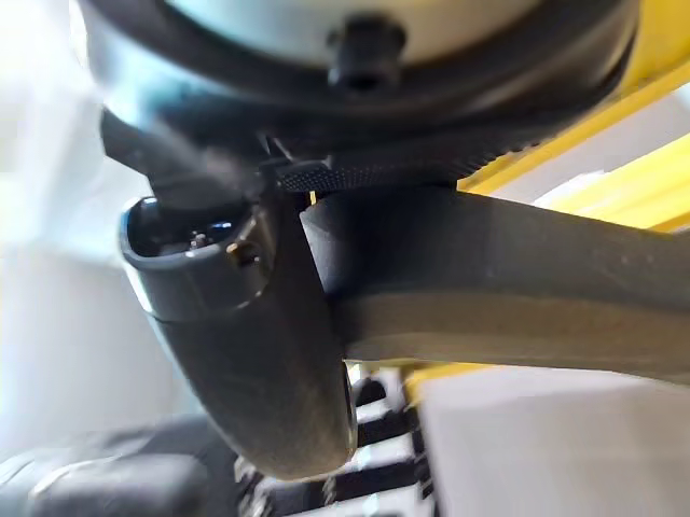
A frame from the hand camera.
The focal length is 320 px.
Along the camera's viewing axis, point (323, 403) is 3 inches out.
